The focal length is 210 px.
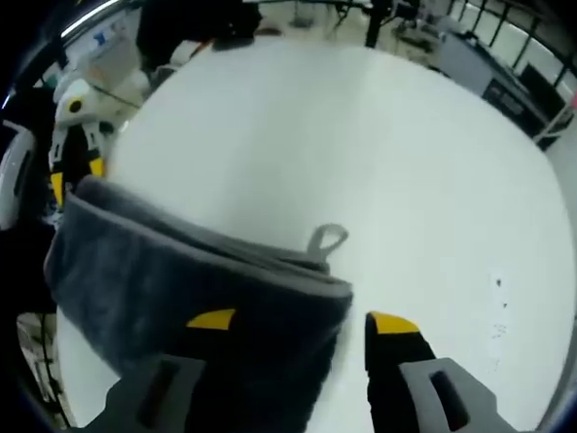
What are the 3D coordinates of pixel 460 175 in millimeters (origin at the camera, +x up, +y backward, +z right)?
(53, -191, 217)

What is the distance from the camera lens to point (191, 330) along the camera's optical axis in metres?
0.08

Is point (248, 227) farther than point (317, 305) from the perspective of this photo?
Yes

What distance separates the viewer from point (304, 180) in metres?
0.19

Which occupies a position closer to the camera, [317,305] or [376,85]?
[317,305]

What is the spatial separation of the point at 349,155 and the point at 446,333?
20.5 cm

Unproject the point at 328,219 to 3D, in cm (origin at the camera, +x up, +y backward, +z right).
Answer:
(-0.3, -17.4, 3.4)

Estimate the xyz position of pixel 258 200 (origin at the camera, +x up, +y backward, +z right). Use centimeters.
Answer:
(1.4, -18.3, -2.7)

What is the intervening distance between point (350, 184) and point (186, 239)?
151 millimetres

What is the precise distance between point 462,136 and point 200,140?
37.8 cm

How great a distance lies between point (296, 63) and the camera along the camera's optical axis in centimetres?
28.5

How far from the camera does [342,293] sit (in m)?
0.13

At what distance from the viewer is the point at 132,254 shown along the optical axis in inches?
5.25

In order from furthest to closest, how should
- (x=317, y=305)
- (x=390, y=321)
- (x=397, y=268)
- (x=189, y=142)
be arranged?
(x=189, y=142), (x=397, y=268), (x=317, y=305), (x=390, y=321)

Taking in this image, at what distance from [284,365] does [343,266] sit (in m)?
0.09

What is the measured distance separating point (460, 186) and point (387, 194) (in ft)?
0.38

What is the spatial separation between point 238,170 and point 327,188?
0.287 feet

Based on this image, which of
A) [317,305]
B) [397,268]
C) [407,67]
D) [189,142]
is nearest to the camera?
[317,305]

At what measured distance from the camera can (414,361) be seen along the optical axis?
53 mm

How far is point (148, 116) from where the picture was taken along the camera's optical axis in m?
0.25

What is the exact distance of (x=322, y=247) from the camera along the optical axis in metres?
0.16

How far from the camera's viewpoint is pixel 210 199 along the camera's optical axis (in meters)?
0.19

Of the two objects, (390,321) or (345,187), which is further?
(345,187)
